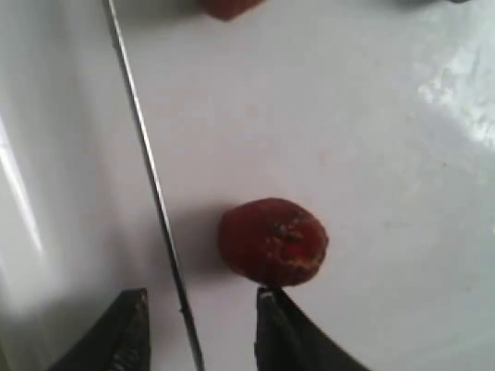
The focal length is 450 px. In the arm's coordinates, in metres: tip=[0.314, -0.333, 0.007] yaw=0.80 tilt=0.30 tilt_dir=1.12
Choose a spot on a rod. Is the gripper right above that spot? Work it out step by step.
Rod: pixel (184, 311)
Going straight down, the gripper lands at: (187, 293)
Offset right in the picture ≈ -0.001 m
Offset up in the picture ≈ -0.006 m
Picture right, in the arm's axes = (cos(yaw), sin(yaw)) = (cos(0.80), sin(0.80)) = (0.697, 0.717)
Picture up, in the arm's axes = (-sin(yaw), cos(yaw)) = (-0.717, 0.697)
Move = offset right · picture right + offset up · picture up = -0.001 · (0.697, 0.717) + (-0.006) · (-0.717, 0.697) = (0.004, -0.005) m
Goal = tip + move = (0.314, -0.333) + (0.004, -0.005) = (0.318, -0.338) m
Distance to move = √(0.004² + (-0.005)²) = 0.006 m
Lined up (within 0.02 m)? 0.006 < 0.02, so yes
